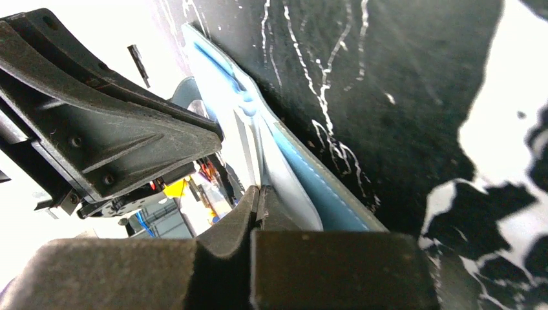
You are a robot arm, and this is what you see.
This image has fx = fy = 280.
How far off is the spot at 24,187 from whoever took this picture?
Answer: 15 centimetres
How far off is the spot at 111,193 from whoever took this picture?
Answer: 17 centimetres
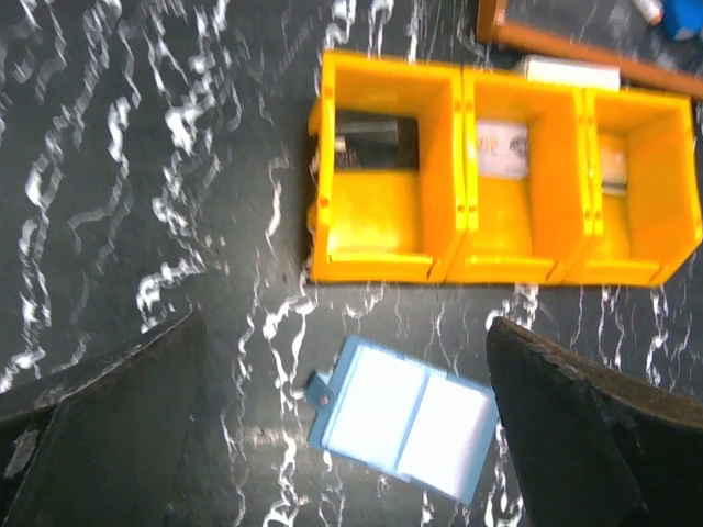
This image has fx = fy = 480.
How far off is the spot at 361,119 from whoever took this picture?
Answer: 45 centimetres
How far off is the spot at 456,244 from whoever took this picture?
Answer: 40 centimetres
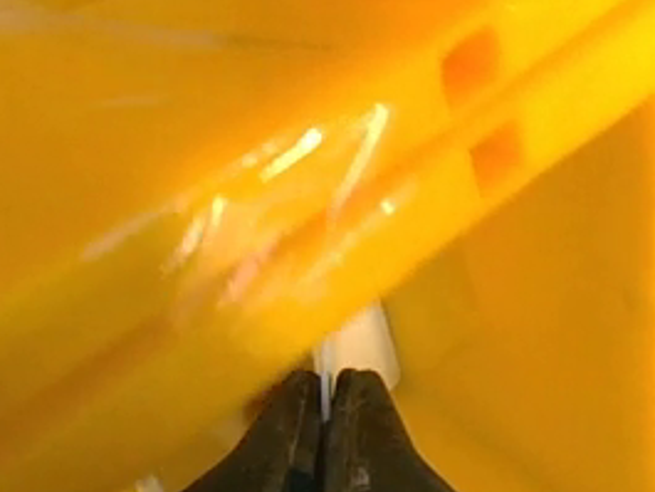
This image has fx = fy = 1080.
How far off is the spot at 38,446 from whoever took this picture?
Answer: 8 centimetres
How far off is the spot at 45,11 from whoever took this picture?
Answer: 11 centimetres
